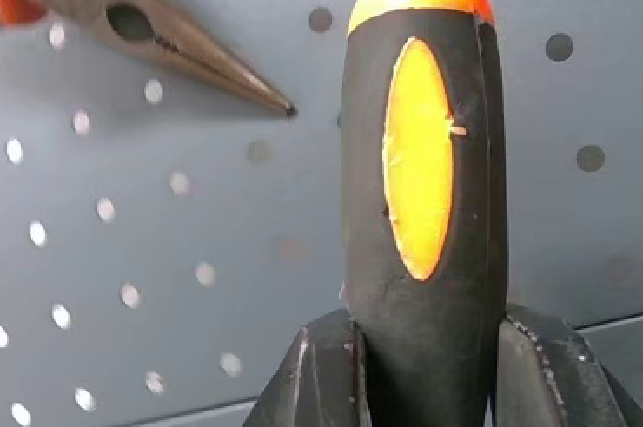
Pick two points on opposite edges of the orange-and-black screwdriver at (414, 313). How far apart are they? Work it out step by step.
Actual size: about 2.0 cm
Opposite edges: (351, 315), (502, 312)
Size in the image = sqrt((502 - 351)^2 + (315 - 312)^2) = 151 px
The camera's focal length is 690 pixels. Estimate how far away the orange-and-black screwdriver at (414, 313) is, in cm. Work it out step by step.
Depth = focal length * actual size / size in the image = 690 * 2.0 / 151 = 9.1 cm
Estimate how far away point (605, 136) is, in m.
0.161
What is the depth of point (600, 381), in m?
0.077
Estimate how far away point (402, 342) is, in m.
0.091
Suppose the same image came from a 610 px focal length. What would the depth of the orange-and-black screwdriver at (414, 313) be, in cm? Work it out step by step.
Depth = focal length * actual size / size in the image = 610 * 2.0 / 151 = 8.1 cm
